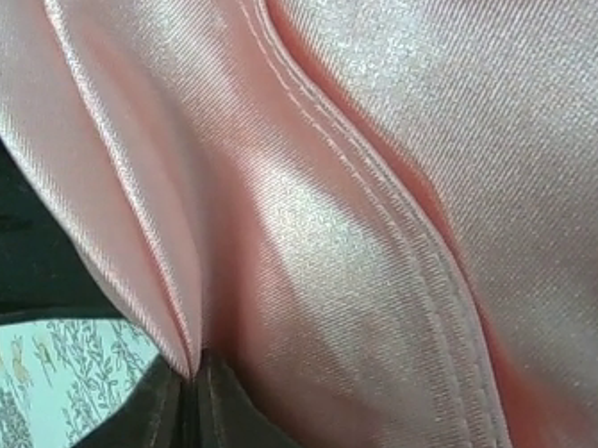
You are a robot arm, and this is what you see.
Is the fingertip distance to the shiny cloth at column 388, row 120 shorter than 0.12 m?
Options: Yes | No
Yes
